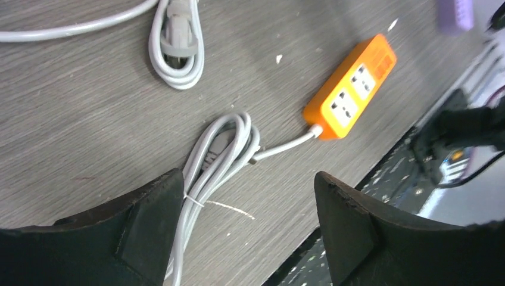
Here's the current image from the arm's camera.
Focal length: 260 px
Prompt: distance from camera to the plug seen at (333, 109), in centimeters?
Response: 28.5cm

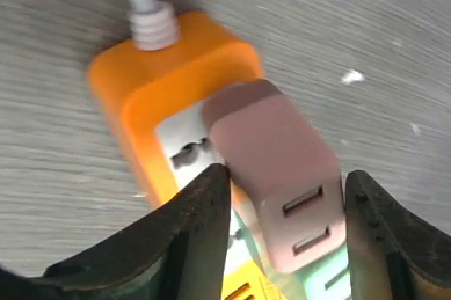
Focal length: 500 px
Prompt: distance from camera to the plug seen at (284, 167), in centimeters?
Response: 13.4cm

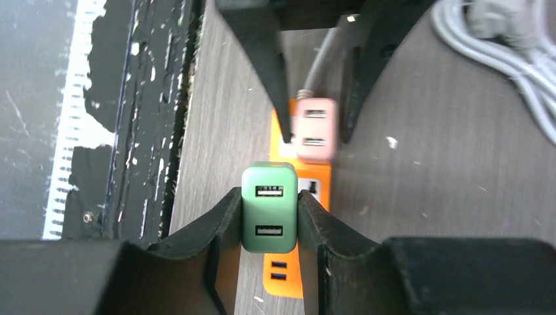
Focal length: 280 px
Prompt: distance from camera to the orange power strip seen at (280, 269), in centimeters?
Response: 22.4cm

